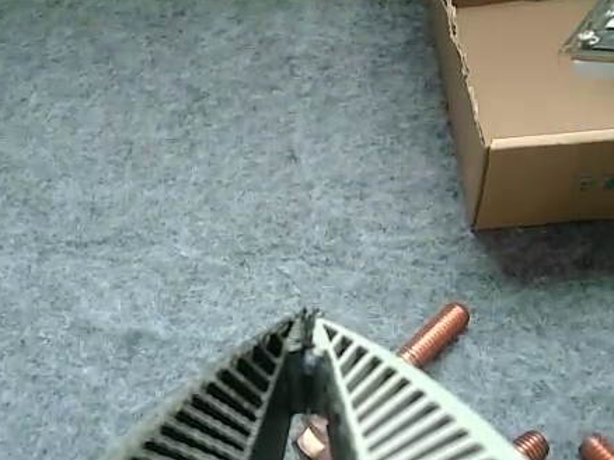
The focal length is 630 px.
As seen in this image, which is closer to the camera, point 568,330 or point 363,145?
point 568,330

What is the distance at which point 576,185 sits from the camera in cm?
21.5

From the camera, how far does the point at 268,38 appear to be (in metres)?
0.314

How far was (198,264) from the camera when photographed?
0.251 meters

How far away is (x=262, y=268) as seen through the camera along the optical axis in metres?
0.246

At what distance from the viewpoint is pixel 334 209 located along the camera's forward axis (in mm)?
256

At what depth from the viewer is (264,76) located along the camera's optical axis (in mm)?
301

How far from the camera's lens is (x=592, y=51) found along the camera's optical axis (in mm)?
142

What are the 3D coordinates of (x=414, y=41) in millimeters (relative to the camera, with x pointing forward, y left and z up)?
(301, -51, 90)

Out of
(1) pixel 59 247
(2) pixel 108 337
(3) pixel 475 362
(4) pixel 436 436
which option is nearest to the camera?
(4) pixel 436 436

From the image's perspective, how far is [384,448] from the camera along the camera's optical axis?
0.292 ft

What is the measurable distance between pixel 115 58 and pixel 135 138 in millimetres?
56

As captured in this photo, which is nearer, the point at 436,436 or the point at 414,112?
the point at 436,436

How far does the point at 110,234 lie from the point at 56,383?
0.204ft

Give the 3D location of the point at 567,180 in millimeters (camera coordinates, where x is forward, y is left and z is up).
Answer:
(212, -89, 17)

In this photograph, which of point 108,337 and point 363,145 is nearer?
point 108,337

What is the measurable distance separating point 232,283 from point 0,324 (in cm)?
8.9

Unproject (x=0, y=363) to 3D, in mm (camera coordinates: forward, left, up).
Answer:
(239, 112, -49)

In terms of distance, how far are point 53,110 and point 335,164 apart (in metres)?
0.139

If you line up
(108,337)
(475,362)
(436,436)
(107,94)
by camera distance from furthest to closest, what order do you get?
(107,94), (108,337), (475,362), (436,436)

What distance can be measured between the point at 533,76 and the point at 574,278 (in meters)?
0.100

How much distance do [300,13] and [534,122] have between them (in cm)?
13.2

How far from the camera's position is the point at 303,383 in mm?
120
